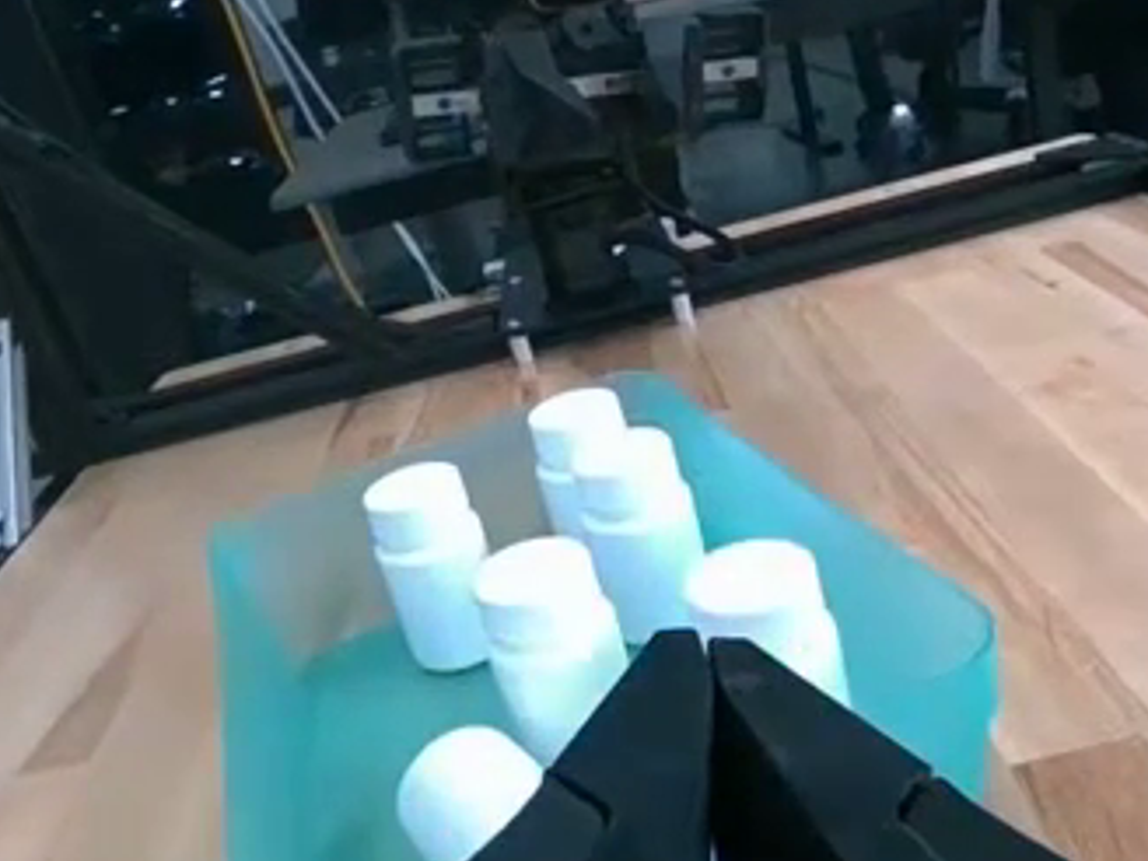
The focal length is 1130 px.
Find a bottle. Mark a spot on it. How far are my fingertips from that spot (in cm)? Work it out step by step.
Where the fingertips would meet: pixel (722, 676), depth: about 10.9 cm
Bottle: pixel (432, 547), depth: about 40.3 cm
Forward = object depth - fingertip depth = 40.3 - 10.9 = 29.4 cm
Right of the fingertips: about -7.5 cm
Down from the fingertips: about 0.4 cm
Distance = sqrt(forward^2 + right^2 + down^2) = sqrt(29.4^2 + (-7.5)^2 + 0.4^2) = 30.3 cm
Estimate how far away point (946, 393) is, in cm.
53.7
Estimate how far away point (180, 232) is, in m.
0.720
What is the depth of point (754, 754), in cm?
8.0
